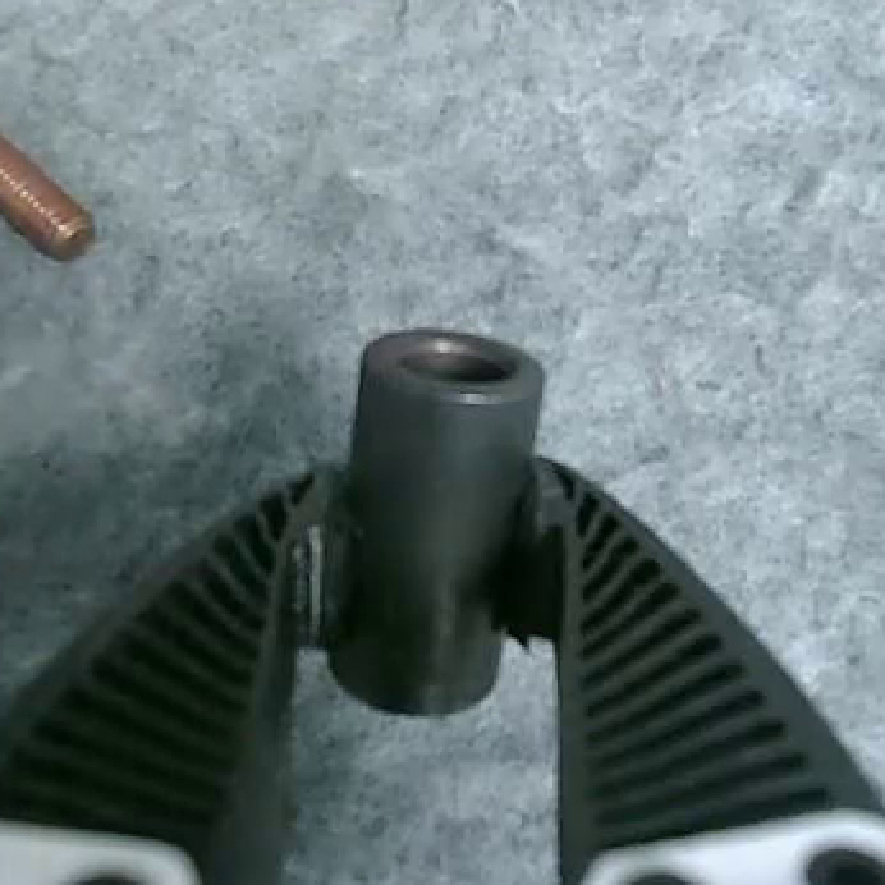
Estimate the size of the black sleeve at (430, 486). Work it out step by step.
Real size ≈ 4.0 cm
Edge pixels: (392, 712), (457, 331)
Size in the image = √((457 − 392)² + (712 − 331)²) = 387 px
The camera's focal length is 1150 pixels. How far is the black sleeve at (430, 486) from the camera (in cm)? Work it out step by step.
Distance from the camera = focal length × real size ÷ size in the image = 1150 × 4.0 ÷ 387 = 11.9 cm
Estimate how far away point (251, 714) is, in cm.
8.9
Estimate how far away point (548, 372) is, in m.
0.18
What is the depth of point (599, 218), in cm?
19.4
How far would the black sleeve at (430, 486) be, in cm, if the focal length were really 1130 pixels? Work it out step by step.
Distance from the camera = focal length × real size ÷ size in the image = 1130 × 4.0 ÷ 387 = 11.7 cm
